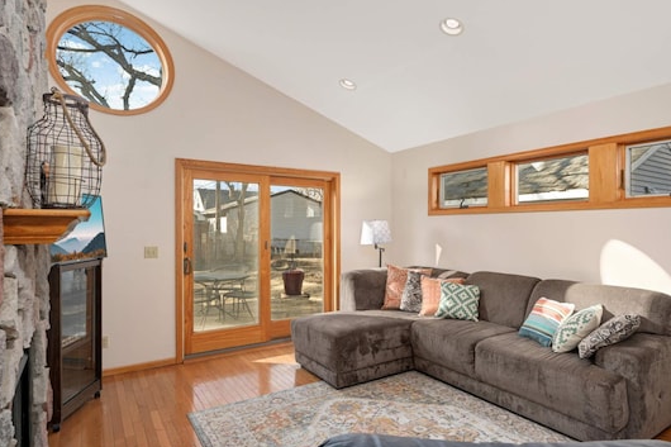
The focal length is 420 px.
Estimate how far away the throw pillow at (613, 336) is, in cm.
264.3
